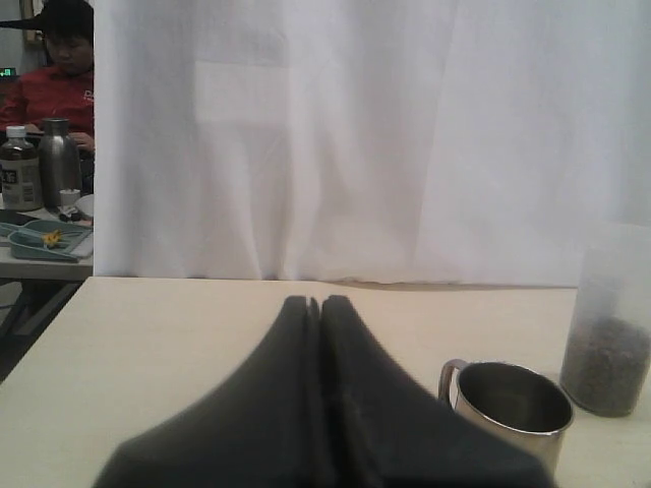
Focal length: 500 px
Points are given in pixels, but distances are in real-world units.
* **point [124, 156] / point [267, 190] distance:** 0.19 metres
* **point [446, 160] observed depth:** 0.67 metres
* **sensor-to-point [306, 107] distance:** 0.64 metres
* **farther from lens, point [124, 156] or point [15, 404]:** point [124, 156]
* **point [169, 225] camera depth:** 0.68 metres
* **lens-to-point [389, 434] distance:** 0.06 metres
* **direct distance point [169, 225]–point [306, 107]:** 0.24 metres
* **point [446, 160] to point [15, 404] dist:** 0.55 metres
